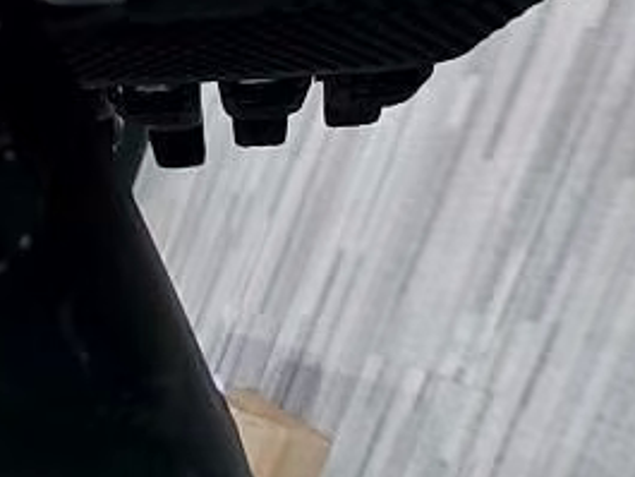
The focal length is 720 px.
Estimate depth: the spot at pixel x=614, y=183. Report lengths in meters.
0.911 meters
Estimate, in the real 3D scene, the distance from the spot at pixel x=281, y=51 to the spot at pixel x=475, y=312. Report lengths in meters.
0.957 meters
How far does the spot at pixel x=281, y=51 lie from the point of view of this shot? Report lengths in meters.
0.071 meters
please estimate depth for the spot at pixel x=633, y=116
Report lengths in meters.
0.929 meters
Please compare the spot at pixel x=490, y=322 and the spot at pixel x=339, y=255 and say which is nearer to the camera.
the spot at pixel x=490, y=322
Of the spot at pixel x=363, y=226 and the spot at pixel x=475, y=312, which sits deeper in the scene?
the spot at pixel x=363, y=226
